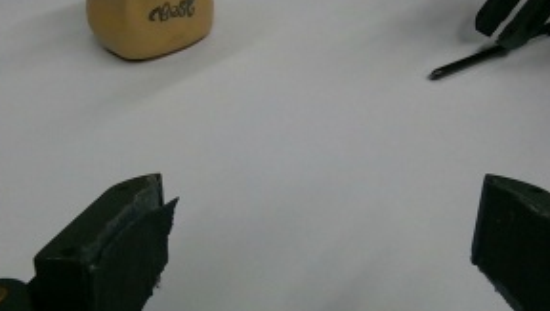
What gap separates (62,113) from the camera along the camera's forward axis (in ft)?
0.809

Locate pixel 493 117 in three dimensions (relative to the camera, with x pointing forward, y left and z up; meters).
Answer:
(0.274, -0.147, 0.025)

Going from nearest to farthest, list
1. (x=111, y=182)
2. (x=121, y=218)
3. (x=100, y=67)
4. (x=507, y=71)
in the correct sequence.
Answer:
(x=121, y=218)
(x=111, y=182)
(x=100, y=67)
(x=507, y=71)

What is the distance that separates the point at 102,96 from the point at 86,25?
8.3cm

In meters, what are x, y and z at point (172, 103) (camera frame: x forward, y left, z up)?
(0.260, 0.063, 0.032)

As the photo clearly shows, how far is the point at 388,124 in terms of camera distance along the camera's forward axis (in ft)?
0.858

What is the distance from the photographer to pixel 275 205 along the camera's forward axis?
21.4 centimetres

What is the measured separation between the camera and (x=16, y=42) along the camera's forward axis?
28.9 cm

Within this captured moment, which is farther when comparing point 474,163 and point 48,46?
point 48,46

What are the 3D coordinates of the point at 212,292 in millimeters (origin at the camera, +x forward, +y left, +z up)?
(180, 27, -60)

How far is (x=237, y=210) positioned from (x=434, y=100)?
0.527 ft

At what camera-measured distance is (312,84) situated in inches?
11.14

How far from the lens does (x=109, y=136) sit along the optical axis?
0.778ft

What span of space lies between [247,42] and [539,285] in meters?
0.268

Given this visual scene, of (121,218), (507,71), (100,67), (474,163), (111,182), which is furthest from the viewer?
(507,71)

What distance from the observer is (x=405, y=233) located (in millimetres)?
208

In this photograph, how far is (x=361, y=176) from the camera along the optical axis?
0.231 m

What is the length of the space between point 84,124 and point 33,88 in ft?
0.160

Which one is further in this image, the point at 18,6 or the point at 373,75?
the point at 18,6

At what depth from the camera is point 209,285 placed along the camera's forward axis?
7.17 inches

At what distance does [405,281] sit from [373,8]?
0.832 ft

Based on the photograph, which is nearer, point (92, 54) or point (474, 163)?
point (474, 163)
